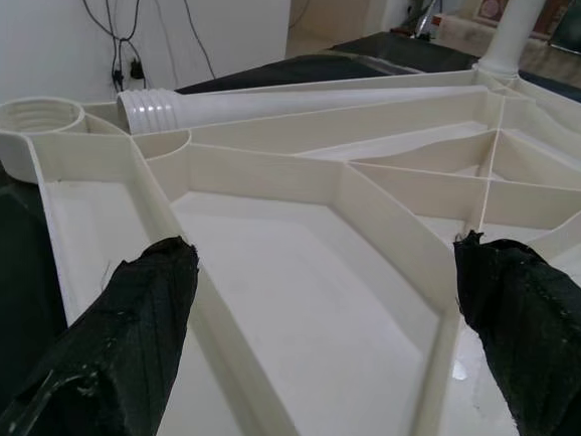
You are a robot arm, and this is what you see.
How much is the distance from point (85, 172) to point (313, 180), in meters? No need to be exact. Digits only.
0.13
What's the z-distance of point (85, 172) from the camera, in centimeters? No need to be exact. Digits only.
23
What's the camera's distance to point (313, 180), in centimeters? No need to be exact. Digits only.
24
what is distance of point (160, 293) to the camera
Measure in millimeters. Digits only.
79
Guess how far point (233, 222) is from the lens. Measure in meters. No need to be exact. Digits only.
0.23
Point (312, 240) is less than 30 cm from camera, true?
yes
